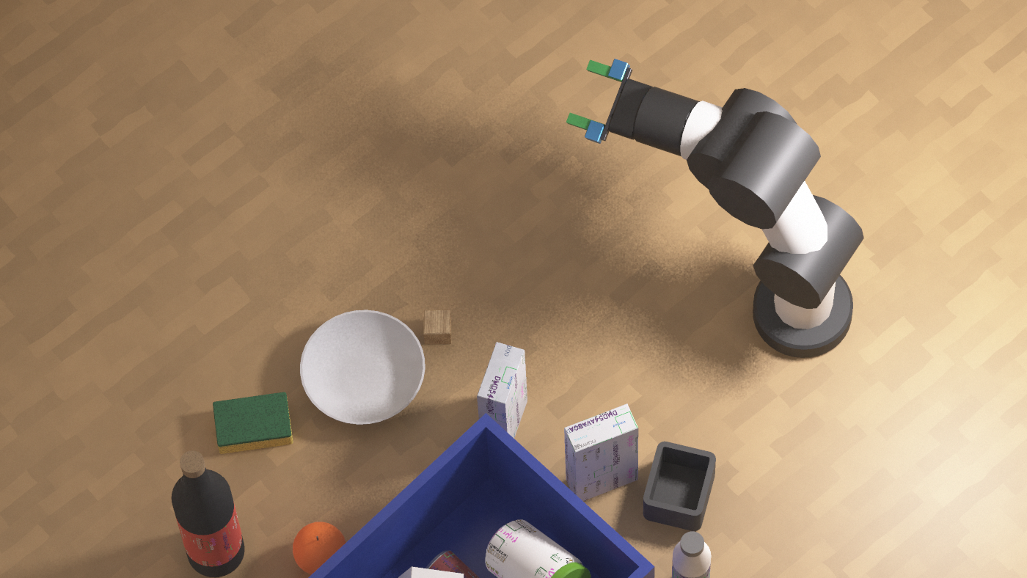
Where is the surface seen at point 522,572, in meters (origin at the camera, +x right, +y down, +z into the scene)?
(0.012, 0.359, 4.746)

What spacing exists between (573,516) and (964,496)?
53.4 cm

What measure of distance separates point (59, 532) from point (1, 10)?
797mm

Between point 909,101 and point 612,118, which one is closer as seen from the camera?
point 612,118

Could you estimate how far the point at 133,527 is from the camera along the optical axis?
492.6 centimetres

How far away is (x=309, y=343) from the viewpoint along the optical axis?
16.367 feet

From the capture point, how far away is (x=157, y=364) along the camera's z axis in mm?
5025

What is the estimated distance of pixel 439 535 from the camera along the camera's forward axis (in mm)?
4906

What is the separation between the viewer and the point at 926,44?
5.203m

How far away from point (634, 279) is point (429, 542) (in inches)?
18.40

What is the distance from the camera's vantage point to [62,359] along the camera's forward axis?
5.032 metres

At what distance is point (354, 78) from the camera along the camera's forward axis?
520.4 centimetres

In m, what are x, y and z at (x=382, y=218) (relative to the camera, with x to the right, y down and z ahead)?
(-0.178, -0.095, 5.109)

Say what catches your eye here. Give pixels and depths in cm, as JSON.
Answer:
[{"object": "bottle", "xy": [207, 518], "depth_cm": 471.9}]

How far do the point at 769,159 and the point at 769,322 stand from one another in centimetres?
36.6

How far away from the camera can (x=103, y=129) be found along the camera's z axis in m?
5.179

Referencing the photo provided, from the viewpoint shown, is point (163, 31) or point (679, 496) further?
point (163, 31)

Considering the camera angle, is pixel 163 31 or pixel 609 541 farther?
pixel 163 31
